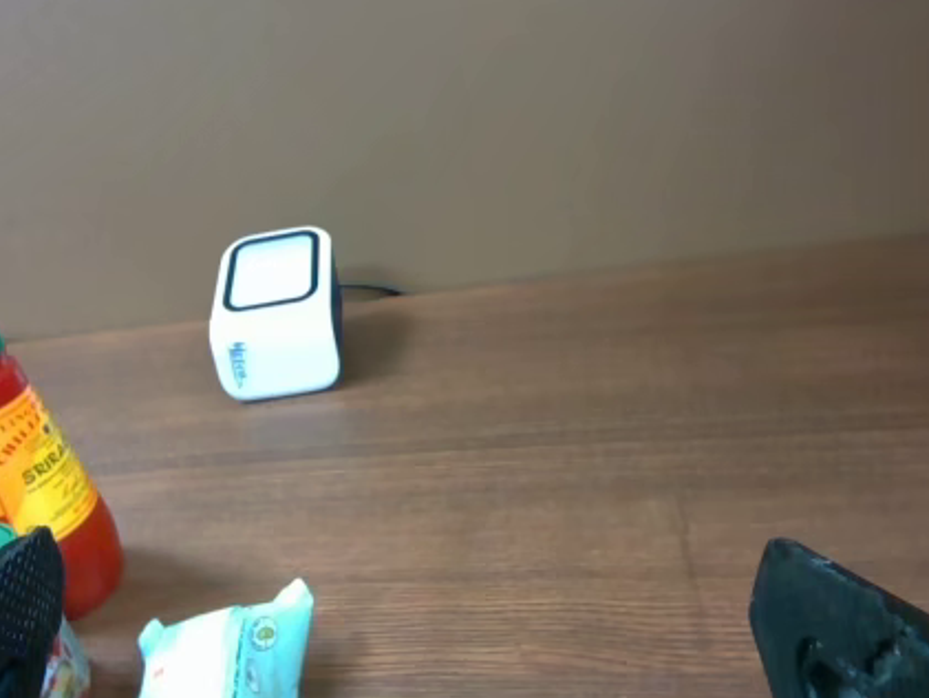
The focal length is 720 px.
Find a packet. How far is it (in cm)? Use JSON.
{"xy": [221, 657], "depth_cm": 27.0}
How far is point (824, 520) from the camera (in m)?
0.329
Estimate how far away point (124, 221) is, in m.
0.641
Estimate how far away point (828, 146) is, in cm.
54.3
